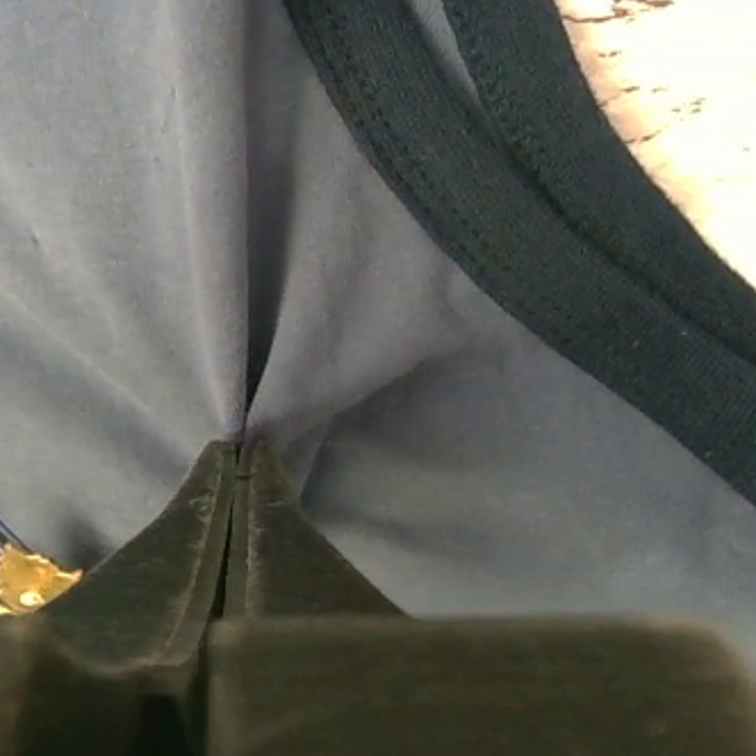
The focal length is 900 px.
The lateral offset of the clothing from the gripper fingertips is 3 cm to the left.
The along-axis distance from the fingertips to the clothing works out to 5 cm.
